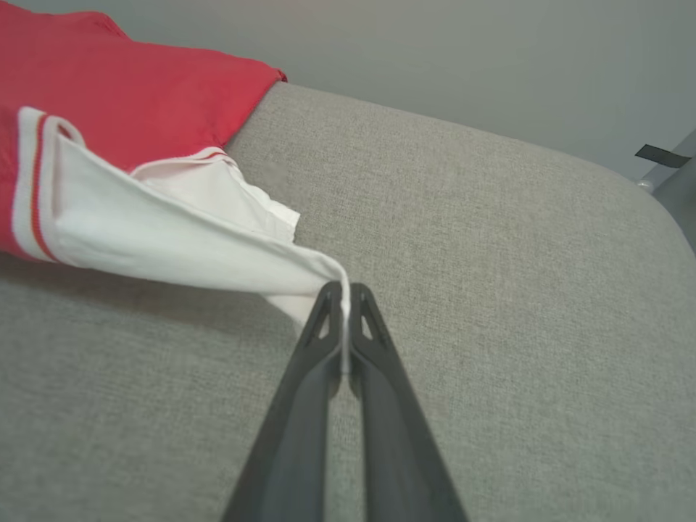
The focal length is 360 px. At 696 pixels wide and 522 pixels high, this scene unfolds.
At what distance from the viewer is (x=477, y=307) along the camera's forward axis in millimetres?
205

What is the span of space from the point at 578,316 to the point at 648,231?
13.3 centimetres

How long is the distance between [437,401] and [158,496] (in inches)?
4.97

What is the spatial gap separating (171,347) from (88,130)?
14.6 centimetres

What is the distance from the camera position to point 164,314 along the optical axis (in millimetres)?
170

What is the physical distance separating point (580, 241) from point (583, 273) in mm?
29

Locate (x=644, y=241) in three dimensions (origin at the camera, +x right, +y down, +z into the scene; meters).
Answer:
(0.226, -0.015, 0.275)

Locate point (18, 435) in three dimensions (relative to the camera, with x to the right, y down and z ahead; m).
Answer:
(-0.135, 0.072, 0.134)

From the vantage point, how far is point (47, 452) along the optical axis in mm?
134

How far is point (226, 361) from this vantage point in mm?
164

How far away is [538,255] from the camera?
0.238m

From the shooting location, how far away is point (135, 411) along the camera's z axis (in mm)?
147

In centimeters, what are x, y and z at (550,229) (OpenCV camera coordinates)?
(14.3, -2.2, 25.5)

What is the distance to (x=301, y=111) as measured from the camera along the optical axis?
28.3 cm

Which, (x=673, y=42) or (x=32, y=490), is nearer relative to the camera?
(x=32, y=490)

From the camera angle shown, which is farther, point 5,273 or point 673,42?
point 673,42

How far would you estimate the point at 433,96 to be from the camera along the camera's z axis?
49.4 cm

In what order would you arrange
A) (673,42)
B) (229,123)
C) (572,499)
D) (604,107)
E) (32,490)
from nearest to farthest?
(32,490) → (572,499) → (229,123) → (673,42) → (604,107)

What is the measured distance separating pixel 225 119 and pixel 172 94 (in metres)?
0.037

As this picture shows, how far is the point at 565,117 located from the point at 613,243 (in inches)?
11.45

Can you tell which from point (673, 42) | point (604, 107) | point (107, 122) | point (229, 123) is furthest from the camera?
point (604, 107)

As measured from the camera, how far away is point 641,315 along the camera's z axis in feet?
0.758

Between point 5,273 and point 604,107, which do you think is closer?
point 5,273
